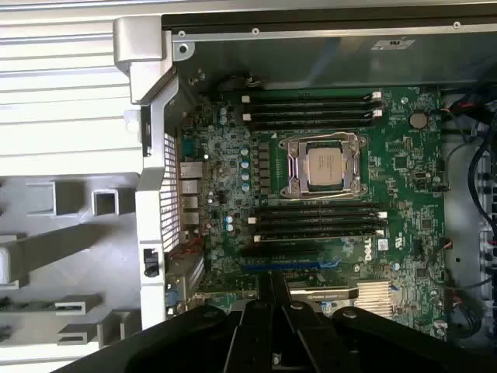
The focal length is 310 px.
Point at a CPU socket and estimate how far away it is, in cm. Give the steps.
Position in the image: (323, 161)
Edge pixels: (289, 167), (359, 164)
Span in pixels = √((359 - 289)² + (167 - 164)²) = 70 px
True span ≈ 8.2 cm
Depth = focal length · true span / span in pixels = 310 · 8.2 / 70 = 36.3 cm
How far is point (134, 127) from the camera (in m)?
0.223
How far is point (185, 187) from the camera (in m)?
0.330
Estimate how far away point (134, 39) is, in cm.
20.7
